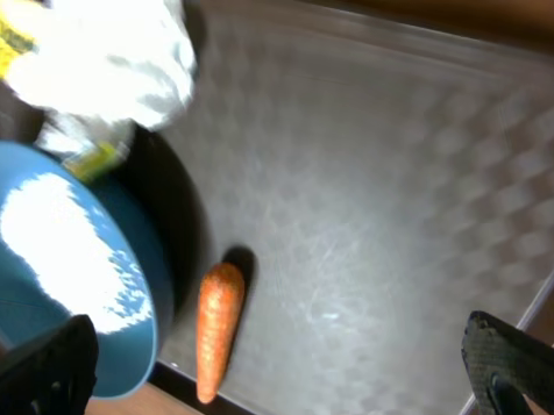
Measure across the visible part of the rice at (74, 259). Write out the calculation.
Real span ≈ 14.4 cm
Endpoints: (17, 188), (128, 326)
Apparent span = sqrt((128 - 17)^2 + (326 - 188)^2) = 177 px
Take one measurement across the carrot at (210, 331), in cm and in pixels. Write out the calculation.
Real span ≈ 2.5 cm
Endpoints: (197, 330), (233, 335)
Apparent span = sqrt((233 - 197)^2 + (335 - 330)^2) = 36 px
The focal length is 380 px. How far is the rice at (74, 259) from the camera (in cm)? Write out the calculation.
Depth = focal length * real span / apparent span = 380 * 14.4 / 177 = 30.9 cm
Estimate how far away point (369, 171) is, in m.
0.198
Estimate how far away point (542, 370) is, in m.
0.070
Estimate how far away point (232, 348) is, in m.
0.280
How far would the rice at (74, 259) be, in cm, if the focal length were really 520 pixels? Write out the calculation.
Depth = focal length * real span / apparent span = 520 * 14.4 / 177 = 42.3 cm
